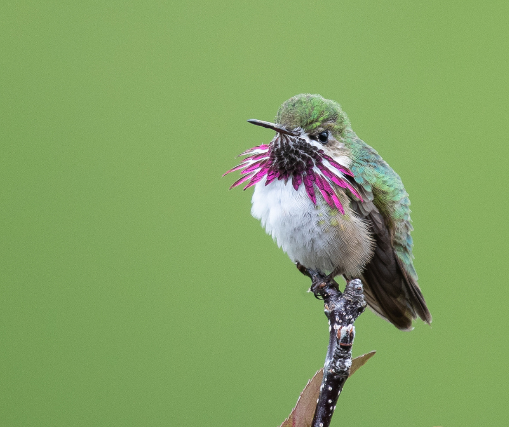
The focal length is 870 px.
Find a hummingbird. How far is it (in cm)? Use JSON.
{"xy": [335, 206], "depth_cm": 20.2}
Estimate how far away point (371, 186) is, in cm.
20.8
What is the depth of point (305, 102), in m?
0.193
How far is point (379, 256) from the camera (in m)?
0.218
